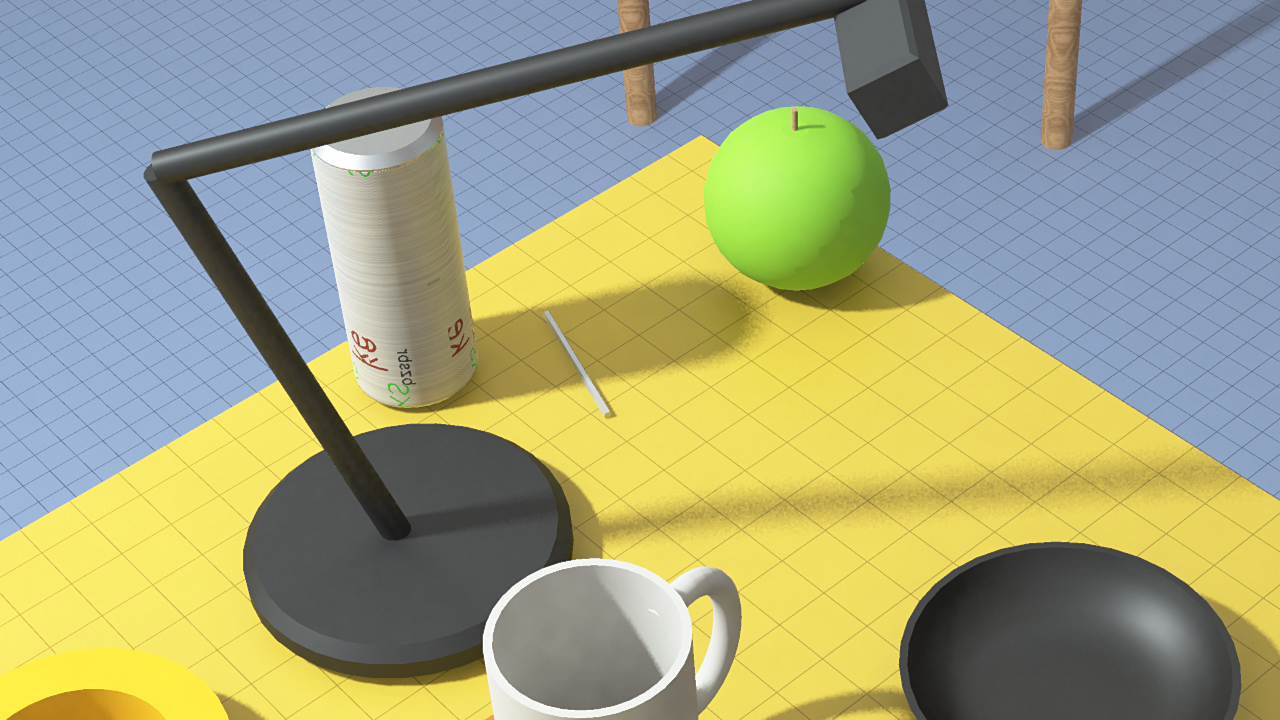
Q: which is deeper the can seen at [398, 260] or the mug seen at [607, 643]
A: The can.
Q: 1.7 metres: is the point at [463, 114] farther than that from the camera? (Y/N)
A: Y.
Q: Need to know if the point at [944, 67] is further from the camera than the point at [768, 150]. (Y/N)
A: Y.
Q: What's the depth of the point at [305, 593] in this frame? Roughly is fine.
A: 0.90 metres.
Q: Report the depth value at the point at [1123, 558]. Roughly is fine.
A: 0.88 metres.
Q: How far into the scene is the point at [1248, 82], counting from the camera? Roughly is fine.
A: 2.17 metres.
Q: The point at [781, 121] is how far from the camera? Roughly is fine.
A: 1.01 metres.
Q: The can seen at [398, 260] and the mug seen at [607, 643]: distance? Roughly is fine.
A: 0.20 metres.
